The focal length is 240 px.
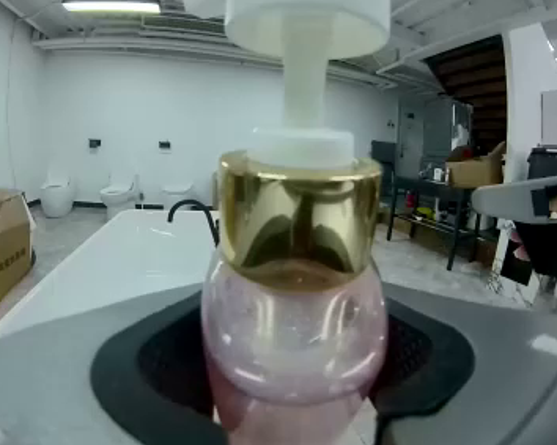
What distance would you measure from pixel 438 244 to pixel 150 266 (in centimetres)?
320.7

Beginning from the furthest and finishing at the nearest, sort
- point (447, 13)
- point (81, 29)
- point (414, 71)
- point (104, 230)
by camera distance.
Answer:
point (414, 71), point (81, 29), point (447, 13), point (104, 230)

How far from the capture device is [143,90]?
3087 millimetres

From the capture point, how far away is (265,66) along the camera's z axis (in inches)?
138.10

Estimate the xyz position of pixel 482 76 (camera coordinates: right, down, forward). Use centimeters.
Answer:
(322.6, -210.0, 252.8)

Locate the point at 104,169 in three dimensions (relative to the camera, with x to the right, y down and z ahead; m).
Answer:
(-2.800, -0.734, 3.285)

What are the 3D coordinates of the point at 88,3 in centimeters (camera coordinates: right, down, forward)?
(-211.3, -219.1, 145.5)

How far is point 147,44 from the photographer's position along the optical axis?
99.99 inches

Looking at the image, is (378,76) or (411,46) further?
(378,76)

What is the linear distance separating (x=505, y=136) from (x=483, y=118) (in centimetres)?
60.1

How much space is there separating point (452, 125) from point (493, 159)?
0.812 metres

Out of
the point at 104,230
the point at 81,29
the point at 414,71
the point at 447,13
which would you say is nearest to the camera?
the point at 104,230

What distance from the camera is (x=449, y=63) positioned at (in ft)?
9.044

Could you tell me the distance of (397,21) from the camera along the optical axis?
221.9cm

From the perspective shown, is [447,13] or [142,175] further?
[142,175]

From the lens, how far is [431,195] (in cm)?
237.6

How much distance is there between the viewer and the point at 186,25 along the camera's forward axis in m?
2.350

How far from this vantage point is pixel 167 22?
2.262 meters

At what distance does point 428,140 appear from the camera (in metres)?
3.011

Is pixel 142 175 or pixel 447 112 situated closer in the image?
pixel 447 112

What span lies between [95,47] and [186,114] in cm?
190.4

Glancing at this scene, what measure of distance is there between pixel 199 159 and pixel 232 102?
3.598 ft

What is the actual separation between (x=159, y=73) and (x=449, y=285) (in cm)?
470.7
